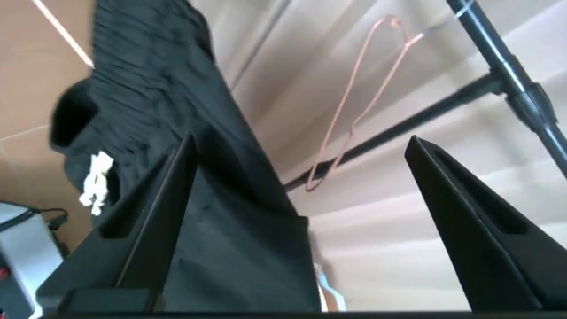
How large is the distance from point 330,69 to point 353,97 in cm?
10.1

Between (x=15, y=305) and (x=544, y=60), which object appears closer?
(x=544, y=60)

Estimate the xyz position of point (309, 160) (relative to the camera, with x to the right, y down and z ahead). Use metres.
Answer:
(0.109, 0.000, 1.117)

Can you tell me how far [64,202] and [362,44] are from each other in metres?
1.10

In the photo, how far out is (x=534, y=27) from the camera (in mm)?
442

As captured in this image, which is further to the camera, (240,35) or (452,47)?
(240,35)

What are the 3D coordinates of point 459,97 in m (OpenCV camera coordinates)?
(0.224, -0.079, 0.357)

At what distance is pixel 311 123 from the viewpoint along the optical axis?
3.241 feet

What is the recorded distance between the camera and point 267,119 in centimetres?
116.6

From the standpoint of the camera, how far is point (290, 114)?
1042mm

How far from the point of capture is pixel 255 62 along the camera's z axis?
1.00 meters

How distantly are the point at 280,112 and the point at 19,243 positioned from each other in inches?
34.08

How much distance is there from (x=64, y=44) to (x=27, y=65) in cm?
16.1

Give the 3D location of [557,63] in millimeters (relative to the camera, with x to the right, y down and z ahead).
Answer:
(436, -154, 445)

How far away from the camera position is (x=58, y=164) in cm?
103.5

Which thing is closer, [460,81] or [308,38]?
[460,81]

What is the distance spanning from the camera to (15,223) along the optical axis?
76.1cm

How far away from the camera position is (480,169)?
629mm

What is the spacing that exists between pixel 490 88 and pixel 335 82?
50.6 centimetres

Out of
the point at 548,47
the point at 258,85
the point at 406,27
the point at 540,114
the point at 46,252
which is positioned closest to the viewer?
the point at 540,114

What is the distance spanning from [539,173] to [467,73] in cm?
24.2

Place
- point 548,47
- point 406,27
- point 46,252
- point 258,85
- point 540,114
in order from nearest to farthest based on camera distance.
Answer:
point 540,114 < point 548,47 < point 406,27 < point 46,252 < point 258,85

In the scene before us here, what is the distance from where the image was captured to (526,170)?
56.6 cm
